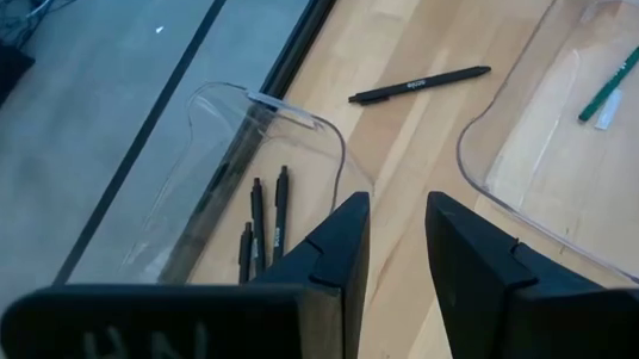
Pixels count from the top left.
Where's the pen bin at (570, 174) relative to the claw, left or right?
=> Right
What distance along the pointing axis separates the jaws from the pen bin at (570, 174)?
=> About 7.9 in
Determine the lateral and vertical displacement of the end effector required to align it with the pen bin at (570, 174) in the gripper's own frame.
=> Right by 6.4 in; down by 3.0 in
